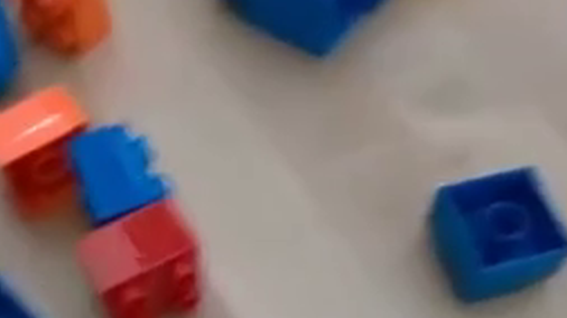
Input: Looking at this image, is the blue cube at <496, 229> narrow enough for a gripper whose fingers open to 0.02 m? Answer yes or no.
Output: No
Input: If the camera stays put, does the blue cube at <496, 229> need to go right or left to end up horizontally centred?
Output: Left
